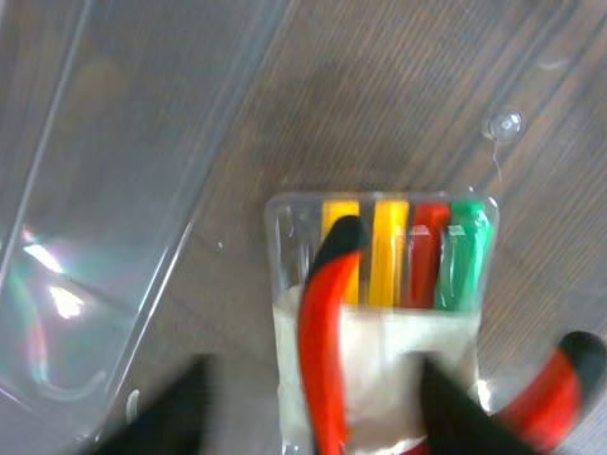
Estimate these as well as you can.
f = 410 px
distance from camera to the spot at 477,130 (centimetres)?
13.9 cm
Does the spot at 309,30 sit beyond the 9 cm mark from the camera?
yes
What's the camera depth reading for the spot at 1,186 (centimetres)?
17.0 cm
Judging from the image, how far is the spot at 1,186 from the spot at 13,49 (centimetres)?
5.4 cm
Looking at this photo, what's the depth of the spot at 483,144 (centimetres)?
14.0 cm
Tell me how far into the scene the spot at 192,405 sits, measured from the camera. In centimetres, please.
7.2 cm
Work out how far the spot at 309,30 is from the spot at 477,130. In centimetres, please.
6.7 cm
